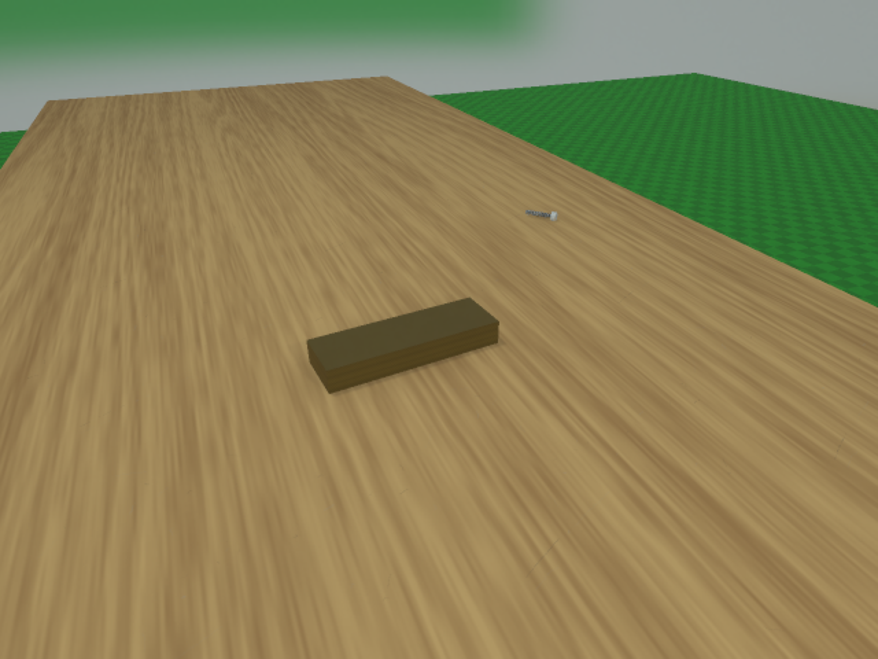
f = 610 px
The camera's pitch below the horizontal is 31°.
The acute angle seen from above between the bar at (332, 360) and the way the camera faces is 62°.
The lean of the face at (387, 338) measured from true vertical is 90°.
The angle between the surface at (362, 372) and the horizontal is 90°.
